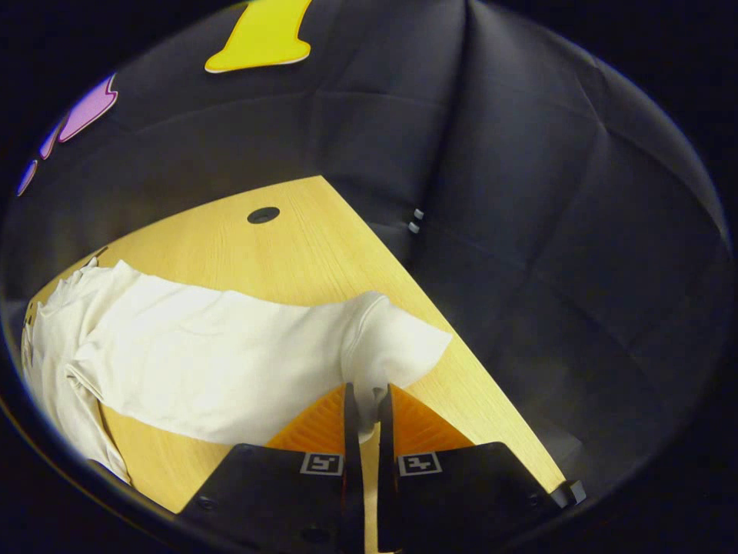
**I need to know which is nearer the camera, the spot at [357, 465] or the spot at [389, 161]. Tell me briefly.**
The spot at [357, 465], it seems.

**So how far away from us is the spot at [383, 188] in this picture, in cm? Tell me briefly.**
Roughly 51.8 centimeters.

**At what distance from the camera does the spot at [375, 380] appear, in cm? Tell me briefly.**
13.5 centimeters from the camera.

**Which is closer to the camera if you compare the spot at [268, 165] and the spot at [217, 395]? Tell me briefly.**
The closer one is the spot at [217, 395].

